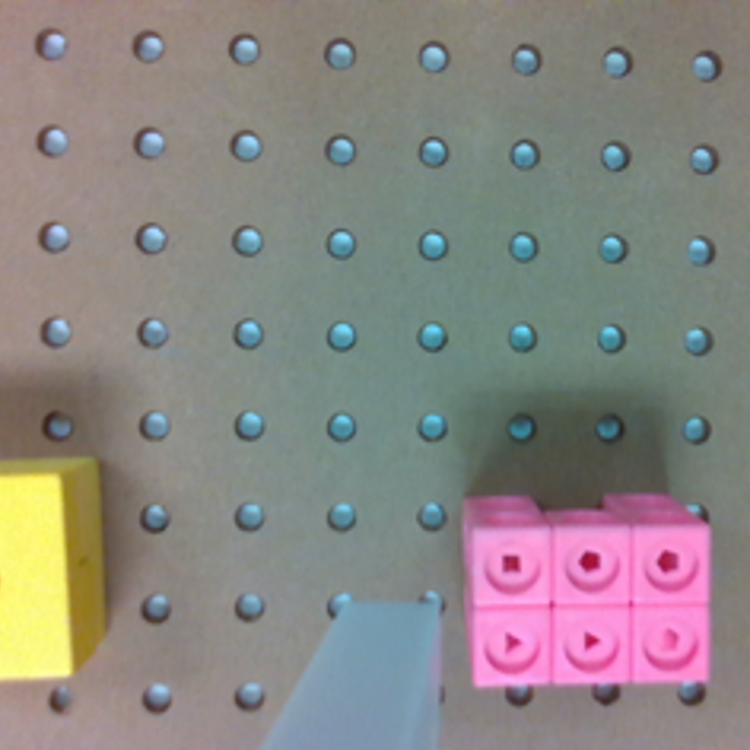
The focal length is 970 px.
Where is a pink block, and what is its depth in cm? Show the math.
Pixel: (589, 634)
Edge pixels: (554, 645), (627, 645)
Size in pixels = 627 - 554 = 73 px
Physical size ≈ 1.8 cm
Distance from the camera = focal length · physical size / size in pixels = 970 · 1.8 / 73 = 23.9 cm
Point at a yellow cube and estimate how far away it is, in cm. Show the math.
Pixel: (39, 506)
Edge pixels: (41, 462), (41, 678)
Size in pixels = 678 - 462 = 216 px
Physical size ≈ 5.3 cm
Distance from the camera = focal length · physical size / size in pixels = 970 · 5.3 / 216 = 23.8 cm
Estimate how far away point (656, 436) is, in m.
0.280
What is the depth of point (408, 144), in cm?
26.9
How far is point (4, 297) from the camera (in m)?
0.265
